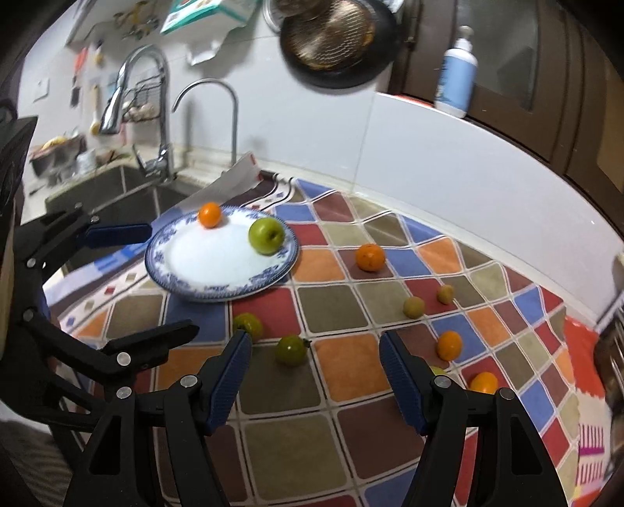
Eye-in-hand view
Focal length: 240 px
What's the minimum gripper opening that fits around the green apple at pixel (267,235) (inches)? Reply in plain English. The green apple at pixel (267,235) has a width of 2.0in.
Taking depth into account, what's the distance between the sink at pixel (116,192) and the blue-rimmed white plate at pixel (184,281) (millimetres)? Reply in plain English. Taking depth into account, the sink at pixel (116,192) and the blue-rimmed white plate at pixel (184,281) are 526mm apart.
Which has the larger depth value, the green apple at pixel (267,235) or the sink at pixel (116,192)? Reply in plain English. Seen from the camera, of the green apple at pixel (267,235) and the sink at pixel (116,192) the further one is the sink.
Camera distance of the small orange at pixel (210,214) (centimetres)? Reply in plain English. The camera is separated from the small orange at pixel (210,214) by 33.8cm.
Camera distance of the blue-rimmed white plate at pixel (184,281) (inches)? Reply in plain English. From the viewpoint of this photo, the blue-rimmed white plate at pixel (184,281) is 10.0in away.
